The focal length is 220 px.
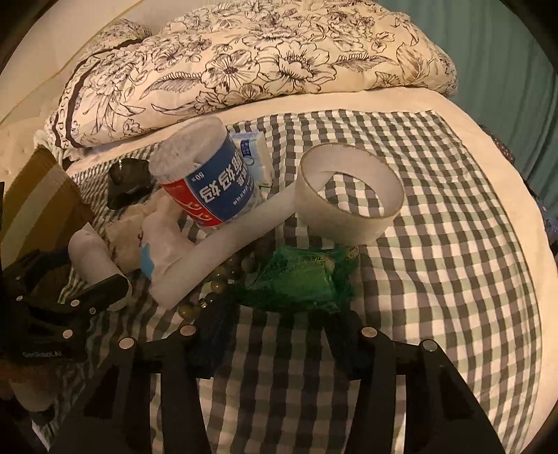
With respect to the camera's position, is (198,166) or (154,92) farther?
(154,92)

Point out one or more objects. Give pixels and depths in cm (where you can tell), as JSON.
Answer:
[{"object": "checked cloth", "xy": [436, 251], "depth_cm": 13.5}, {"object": "tape roll", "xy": [349, 199], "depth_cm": 17.7}, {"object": "green mesh packet", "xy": [300, 279]}]

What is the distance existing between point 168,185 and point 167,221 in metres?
0.04

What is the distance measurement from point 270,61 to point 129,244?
13.56 inches

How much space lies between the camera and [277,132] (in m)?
0.24

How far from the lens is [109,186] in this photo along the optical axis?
0.22 meters

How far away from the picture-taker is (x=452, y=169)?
168 mm

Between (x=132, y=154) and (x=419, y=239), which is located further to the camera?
(x=132, y=154)

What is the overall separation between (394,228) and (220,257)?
0.13 metres

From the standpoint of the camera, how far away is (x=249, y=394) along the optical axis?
106mm

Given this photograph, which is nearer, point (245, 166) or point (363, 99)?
point (245, 166)

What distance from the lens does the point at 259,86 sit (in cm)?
30.6

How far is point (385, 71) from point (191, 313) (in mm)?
473

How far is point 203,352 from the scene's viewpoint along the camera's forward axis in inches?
2.56

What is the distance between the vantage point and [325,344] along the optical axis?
11.9cm

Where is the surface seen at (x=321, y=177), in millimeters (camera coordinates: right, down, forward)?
(38, -50, 185)

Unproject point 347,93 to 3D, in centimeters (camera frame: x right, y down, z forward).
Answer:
(12.7, -25.9, 31.8)

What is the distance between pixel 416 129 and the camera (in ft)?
0.69
